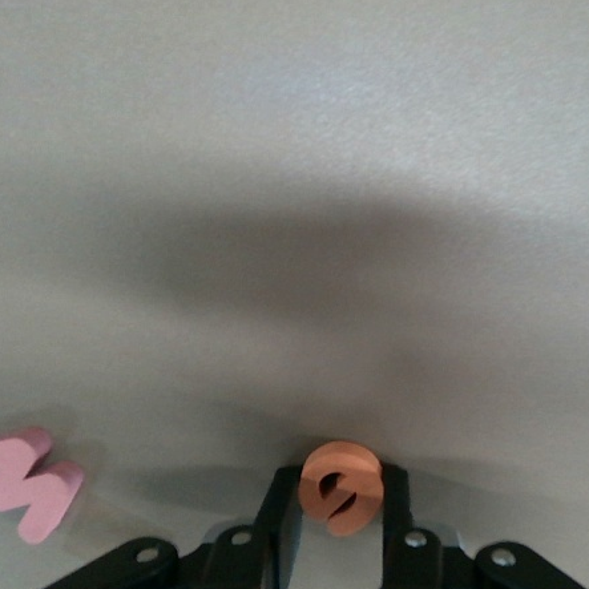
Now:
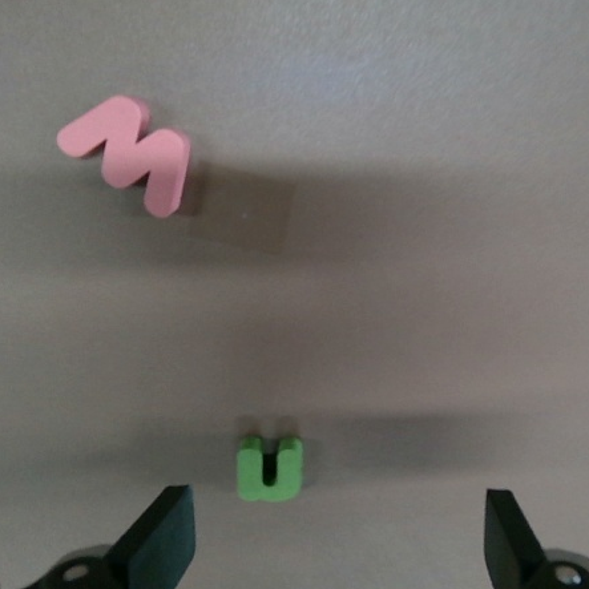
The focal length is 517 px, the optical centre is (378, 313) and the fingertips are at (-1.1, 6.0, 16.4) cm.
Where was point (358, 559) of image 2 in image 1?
out of view
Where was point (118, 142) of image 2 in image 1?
[7, 475]
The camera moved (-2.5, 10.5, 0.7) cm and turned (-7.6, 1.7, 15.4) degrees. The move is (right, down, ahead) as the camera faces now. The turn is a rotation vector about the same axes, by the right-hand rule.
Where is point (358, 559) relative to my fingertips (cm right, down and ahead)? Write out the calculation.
Same point in image 1: out of view, so can't triangulate
Estimated depth ≈ 21.6 cm
Right of the camera = (x − centre x) × depth ÷ focal length = (358 − 378) × 21.6 ÷ 517 = -0.8 cm
Down from the camera = (y − centre y) × depth ÷ focal length = (559 − 313) × 21.6 ÷ 517 = 10.3 cm
Offset = (right, down, depth) − fingertips = (-0.8, 10.3, 21.6) − (-1.1, 6.0, 16.4) = (0.3, 4.3, 5.2) cm
Between the fingers? no
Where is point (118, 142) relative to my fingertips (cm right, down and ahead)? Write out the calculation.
Same point in image 1: (7, 475)
Lens distortion: small
With the camera's turn undone = (7, 475) rotated by (7.6, -1.7, -15.4) degrees = (47, 497)
Disparity in y = 497 − 142 = 355 px
Pixels from centre = 497 − 313 = 184 px
Depth = (focal length × move down − pixels from centre × move ahead) ÷ disparity = (517 × 10.5 − 184 × 0.7) ÷ 355 = (5428.5 − 128.8) ÷ 355 = 5299.7 ÷ 355 = 14.9 cm
Right of the camera = (x − centre x) × depth ÷ focal length = (118 − 378) × 14.9 ÷ 517 = -7.5 cm
Down from the camera = (y − centre y) × depth ÷ focal length = (142 − 313) × 14.9 ÷ 517 = -4.9 cm
Offset = (right, down, depth) − fingertips = (-7.5, -4.9, 14.9) − (-1.1, 6.0, 16.4) = (-6.4, -10.9, -1.5) cm
Between the fingers? no
